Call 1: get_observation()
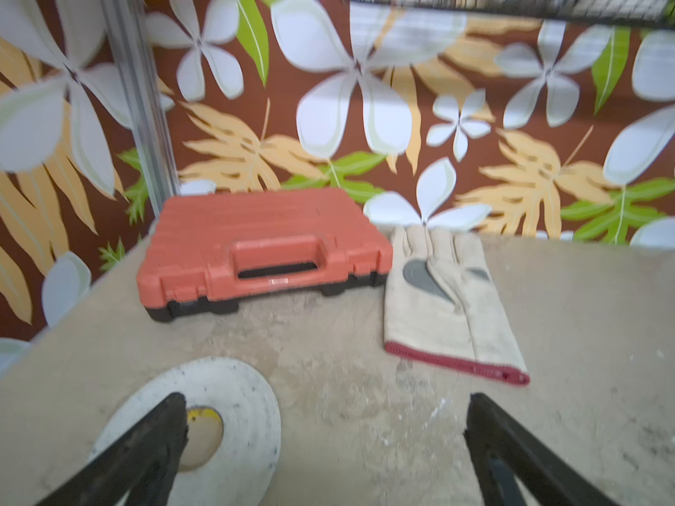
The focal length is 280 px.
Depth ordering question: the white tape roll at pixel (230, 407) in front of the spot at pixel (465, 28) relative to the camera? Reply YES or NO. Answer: YES
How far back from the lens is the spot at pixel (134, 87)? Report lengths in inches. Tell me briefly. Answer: 15.4 inches.
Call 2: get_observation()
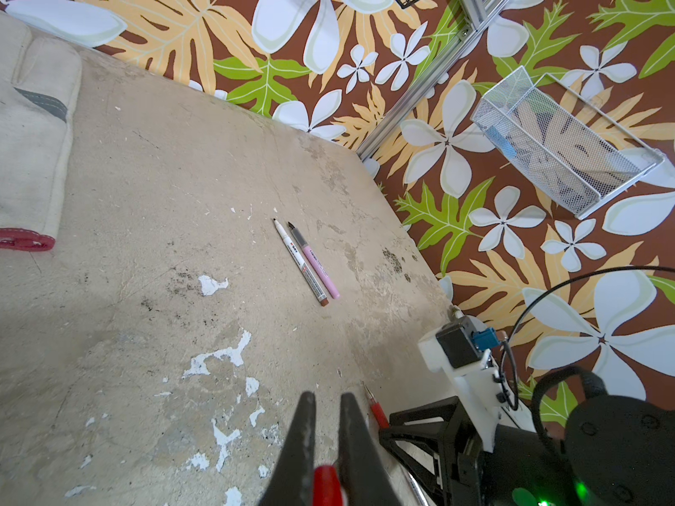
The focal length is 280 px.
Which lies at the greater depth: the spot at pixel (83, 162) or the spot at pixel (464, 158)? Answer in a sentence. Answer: The spot at pixel (464, 158), it's more distant.
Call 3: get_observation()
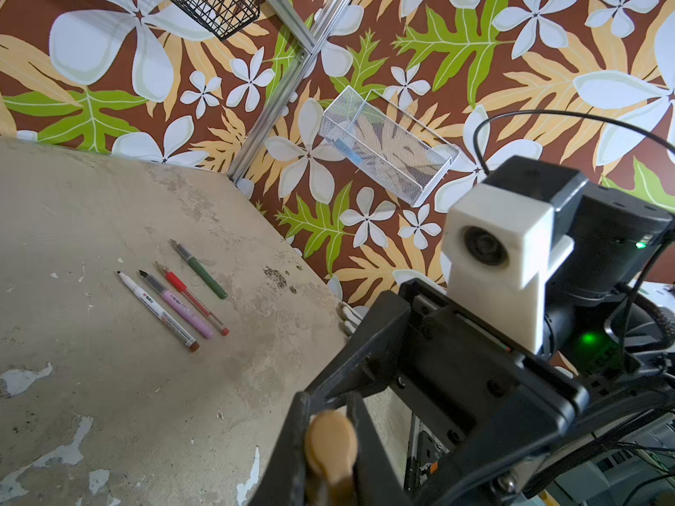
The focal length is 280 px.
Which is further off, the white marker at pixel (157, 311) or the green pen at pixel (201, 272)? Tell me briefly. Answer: Farther: the green pen
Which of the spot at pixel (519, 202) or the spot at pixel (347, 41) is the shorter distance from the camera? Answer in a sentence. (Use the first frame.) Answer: That would be the spot at pixel (347, 41).
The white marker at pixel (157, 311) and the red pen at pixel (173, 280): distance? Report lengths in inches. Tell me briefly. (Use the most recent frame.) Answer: Looks like 2.3 inches.
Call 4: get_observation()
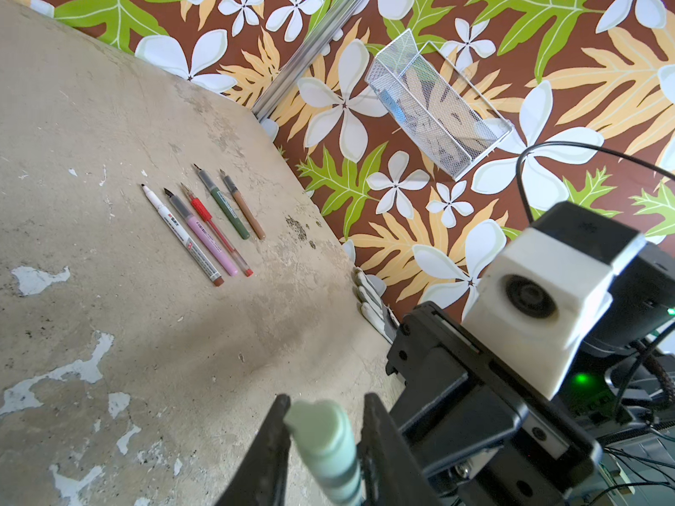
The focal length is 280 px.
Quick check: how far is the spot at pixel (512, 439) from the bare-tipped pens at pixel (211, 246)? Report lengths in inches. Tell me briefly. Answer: Straight line: 12.2 inches.
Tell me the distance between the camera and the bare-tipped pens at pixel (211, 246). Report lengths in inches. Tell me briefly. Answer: Depth: 12.8 inches.
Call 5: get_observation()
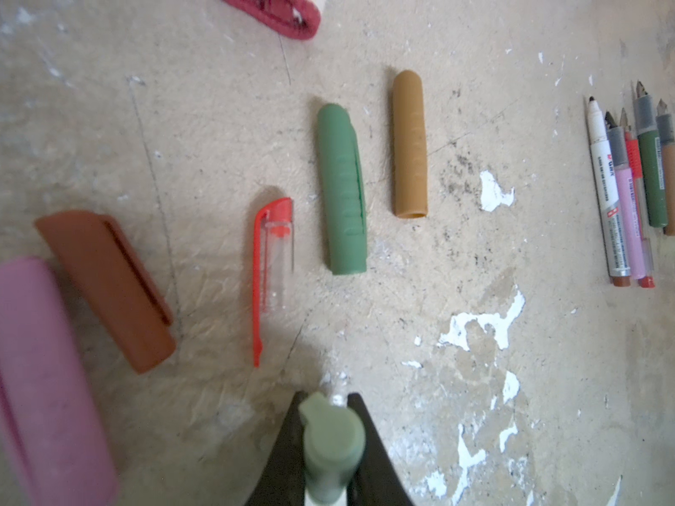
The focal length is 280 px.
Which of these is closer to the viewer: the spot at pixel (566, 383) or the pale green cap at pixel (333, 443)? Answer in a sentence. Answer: That's the pale green cap at pixel (333, 443).
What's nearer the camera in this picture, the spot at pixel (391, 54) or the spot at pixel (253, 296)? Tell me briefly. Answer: The spot at pixel (253, 296).
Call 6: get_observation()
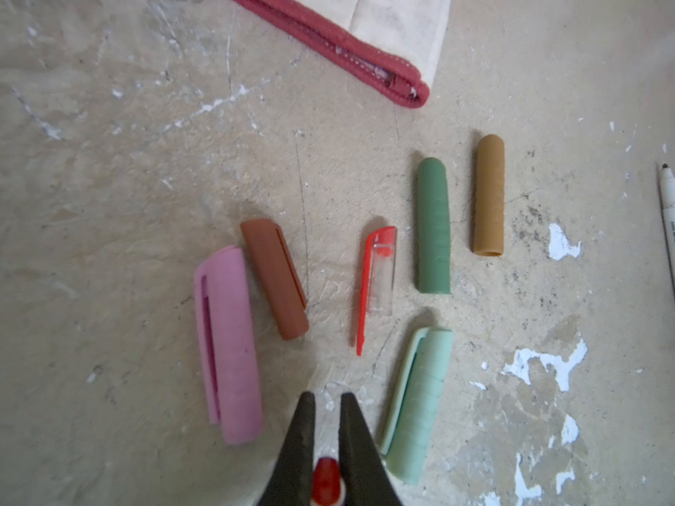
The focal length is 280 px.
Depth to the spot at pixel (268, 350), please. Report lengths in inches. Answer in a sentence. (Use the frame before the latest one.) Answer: I'd estimate 3.7 inches.
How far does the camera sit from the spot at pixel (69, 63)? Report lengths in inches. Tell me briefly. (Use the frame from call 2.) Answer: Approximately 11.0 inches.
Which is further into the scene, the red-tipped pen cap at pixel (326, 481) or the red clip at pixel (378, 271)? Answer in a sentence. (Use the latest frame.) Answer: It's the red clip.
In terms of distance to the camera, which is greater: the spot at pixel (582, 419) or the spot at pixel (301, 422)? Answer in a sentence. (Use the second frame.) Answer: The spot at pixel (582, 419) is further away.
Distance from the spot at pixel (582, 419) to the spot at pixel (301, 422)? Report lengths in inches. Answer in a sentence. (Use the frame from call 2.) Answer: I'd say 7.1 inches.
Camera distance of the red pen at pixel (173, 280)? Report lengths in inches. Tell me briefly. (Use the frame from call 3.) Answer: Approximately 15.1 inches.
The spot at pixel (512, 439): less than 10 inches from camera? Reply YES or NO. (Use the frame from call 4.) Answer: YES
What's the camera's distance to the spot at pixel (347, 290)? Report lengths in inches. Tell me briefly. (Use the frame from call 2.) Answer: About 16.6 inches.
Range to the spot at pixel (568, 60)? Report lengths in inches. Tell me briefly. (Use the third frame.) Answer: About 22.2 inches.
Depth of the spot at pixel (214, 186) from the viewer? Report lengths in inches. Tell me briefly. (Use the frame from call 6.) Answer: 4.0 inches, roughly.
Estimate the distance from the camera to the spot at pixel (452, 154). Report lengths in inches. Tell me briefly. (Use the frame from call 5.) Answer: Roughly 5.7 inches from the viewpoint.
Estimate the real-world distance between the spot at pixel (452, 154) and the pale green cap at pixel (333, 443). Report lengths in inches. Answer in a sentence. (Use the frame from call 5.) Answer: That's roughly 5.2 inches.
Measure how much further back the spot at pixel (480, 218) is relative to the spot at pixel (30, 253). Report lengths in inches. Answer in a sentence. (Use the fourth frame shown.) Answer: I'd say 17.7 inches.
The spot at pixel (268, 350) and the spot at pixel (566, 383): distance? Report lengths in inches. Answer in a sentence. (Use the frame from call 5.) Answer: I get 7.6 inches.
